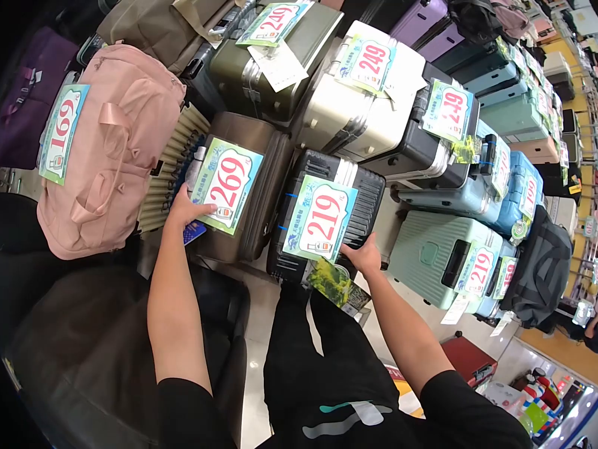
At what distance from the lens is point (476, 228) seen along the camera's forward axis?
2.185 ft

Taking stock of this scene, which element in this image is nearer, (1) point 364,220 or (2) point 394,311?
(2) point 394,311

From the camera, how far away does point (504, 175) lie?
578mm

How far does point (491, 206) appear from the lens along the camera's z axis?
658mm

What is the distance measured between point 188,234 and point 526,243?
1.343 meters

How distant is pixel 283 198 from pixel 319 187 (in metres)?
0.132

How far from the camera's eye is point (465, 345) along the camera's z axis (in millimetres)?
1167

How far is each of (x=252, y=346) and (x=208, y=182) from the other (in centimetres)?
106.3

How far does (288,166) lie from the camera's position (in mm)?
655

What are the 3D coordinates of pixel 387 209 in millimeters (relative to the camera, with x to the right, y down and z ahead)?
(489, -83, 1214)

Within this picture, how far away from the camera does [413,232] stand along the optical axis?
1038 mm

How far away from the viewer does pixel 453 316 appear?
2.269 ft

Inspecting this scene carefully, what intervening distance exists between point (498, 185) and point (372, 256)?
55.7 cm

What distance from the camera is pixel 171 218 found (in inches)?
17.04

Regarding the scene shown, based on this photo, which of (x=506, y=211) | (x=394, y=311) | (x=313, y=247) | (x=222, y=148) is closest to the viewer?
(x=394, y=311)

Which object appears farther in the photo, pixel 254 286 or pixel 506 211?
pixel 254 286

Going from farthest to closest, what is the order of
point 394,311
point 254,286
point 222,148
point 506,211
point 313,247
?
point 254,286 → point 506,211 → point 313,247 → point 222,148 → point 394,311

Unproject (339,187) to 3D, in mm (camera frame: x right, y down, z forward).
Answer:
(101, -91, 564)

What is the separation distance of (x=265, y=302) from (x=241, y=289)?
14.5 cm

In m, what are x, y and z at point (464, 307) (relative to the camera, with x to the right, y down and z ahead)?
(0.644, 0.335, 0.693)

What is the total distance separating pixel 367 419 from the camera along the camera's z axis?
0.748ft

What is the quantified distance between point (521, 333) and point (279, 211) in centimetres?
286.4
